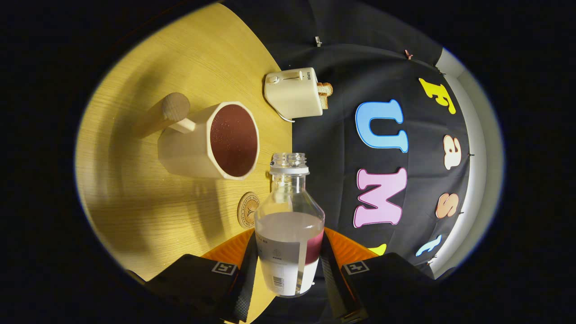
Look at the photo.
| distance from camera to the bottle at (x=289, y=225) | 96 millimeters. |
| nearer the camera, pixel (x=293, y=253) or the coaster at (x=247, y=209) | Pixel (x=293, y=253). |
| distance the bottle at (x=289, y=225) to the coaster at (x=247, y=209) | 196 millimeters. |
| pixel (x=285, y=199) observed depth | 107 millimeters. |
| pixel (x=230, y=226) z-depth | 217 millimeters. |
| camera depth of pixel (x=370, y=249) | 659 millimeters. |
